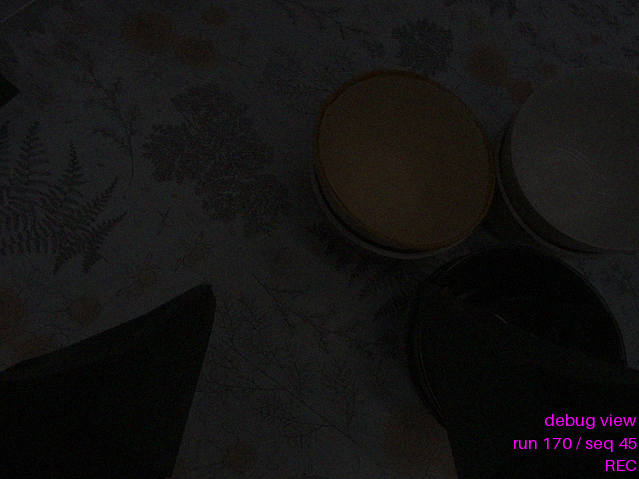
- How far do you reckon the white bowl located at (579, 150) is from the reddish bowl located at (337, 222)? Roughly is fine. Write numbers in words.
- seven inches
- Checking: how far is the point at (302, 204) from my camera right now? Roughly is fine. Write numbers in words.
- twelve inches
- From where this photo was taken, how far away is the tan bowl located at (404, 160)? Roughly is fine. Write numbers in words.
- nine inches
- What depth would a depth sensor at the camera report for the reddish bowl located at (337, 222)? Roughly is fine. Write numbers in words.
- nine inches
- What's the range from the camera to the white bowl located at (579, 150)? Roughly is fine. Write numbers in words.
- eleven inches
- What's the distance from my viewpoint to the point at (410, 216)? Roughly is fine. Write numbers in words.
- nine inches
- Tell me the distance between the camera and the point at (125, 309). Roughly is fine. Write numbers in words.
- ten inches
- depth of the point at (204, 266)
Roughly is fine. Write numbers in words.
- eleven inches
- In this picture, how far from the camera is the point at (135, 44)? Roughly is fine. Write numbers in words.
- twelve inches
